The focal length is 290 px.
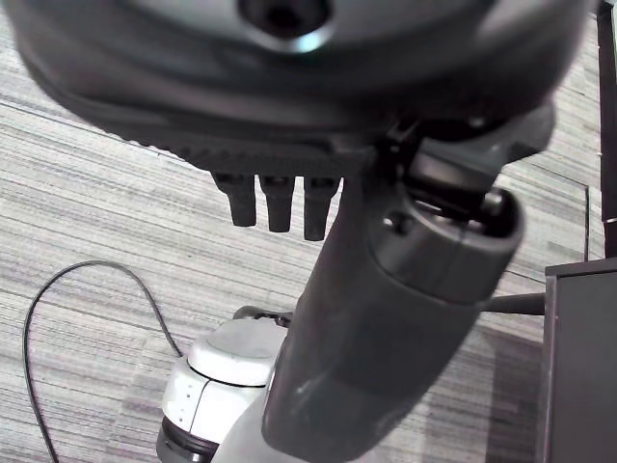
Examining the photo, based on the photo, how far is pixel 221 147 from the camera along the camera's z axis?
62 mm

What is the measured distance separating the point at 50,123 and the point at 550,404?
3.195 feet

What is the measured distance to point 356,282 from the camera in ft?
0.215

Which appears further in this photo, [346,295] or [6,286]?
[6,286]

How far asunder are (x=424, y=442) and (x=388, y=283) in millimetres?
745

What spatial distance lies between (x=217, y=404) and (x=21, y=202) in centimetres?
59.3

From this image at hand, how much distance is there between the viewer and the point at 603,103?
860 millimetres

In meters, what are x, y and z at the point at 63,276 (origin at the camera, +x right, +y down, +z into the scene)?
(-0.453, 0.063, 0.532)

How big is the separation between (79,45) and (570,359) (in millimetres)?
561

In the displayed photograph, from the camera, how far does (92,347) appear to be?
0.526 meters

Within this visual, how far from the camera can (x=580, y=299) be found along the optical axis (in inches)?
15.97

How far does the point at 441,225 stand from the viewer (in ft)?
0.177

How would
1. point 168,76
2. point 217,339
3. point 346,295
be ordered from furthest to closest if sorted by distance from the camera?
point 217,339, point 346,295, point 168,76

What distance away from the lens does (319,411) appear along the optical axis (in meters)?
0.085

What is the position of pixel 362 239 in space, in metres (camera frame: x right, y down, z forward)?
(0.011, 0.000, 0.063)

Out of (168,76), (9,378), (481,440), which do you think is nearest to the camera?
(168,76)

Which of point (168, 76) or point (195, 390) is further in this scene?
point (195, 390)

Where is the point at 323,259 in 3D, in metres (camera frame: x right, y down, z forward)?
(0.004, 0.005, 0.081)

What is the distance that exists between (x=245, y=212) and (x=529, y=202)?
87.1 cm

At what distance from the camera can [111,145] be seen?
583 millimetres

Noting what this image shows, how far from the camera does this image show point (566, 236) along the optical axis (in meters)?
0.771

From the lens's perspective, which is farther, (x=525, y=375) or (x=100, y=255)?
(x=525, y=375)

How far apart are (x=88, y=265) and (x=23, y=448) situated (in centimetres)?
32.7
